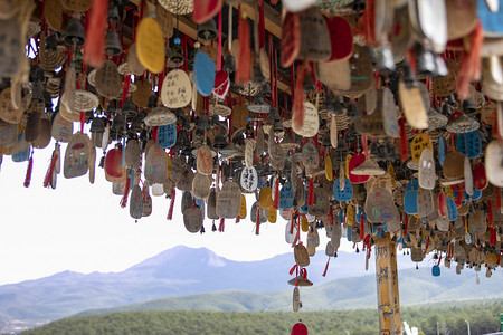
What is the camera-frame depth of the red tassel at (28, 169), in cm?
177.5
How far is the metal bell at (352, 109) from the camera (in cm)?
116.5
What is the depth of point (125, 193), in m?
2.188
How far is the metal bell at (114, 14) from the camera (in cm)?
103.2
